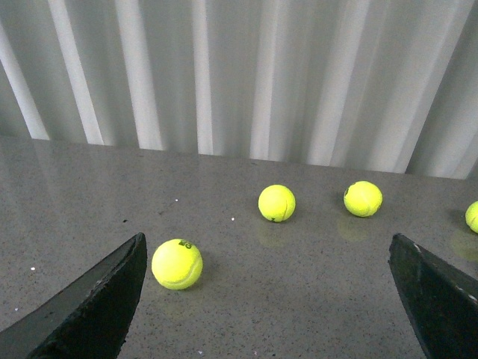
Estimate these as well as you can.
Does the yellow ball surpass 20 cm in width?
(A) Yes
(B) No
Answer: (B)
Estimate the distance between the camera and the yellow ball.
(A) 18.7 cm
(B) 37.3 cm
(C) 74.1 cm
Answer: (B)
